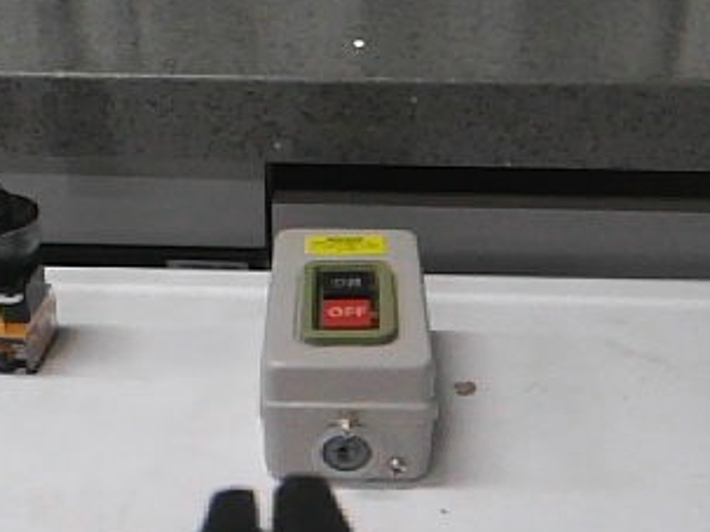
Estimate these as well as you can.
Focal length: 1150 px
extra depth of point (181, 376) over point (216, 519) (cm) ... 36.1
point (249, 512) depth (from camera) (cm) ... 10.6
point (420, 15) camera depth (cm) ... 57.4
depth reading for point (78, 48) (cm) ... 52.0
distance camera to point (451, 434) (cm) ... 43.1
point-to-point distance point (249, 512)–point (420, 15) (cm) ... 49.3
